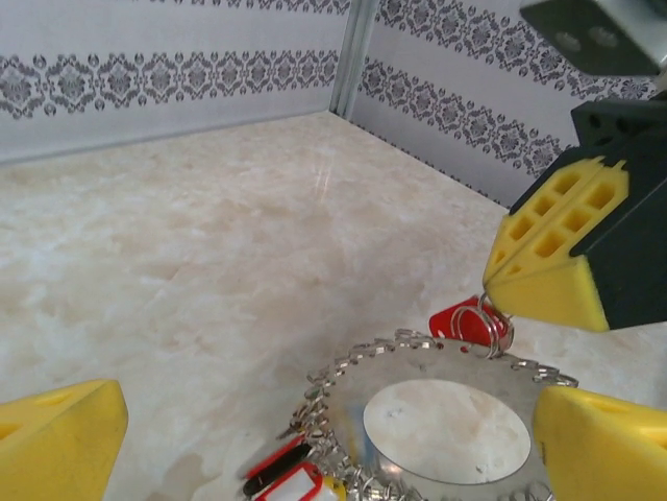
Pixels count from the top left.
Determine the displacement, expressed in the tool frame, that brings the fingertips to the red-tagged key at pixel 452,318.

5.6 cm right, 3.6 cm down and 8.6 cm forward

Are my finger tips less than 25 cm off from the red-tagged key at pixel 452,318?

yes

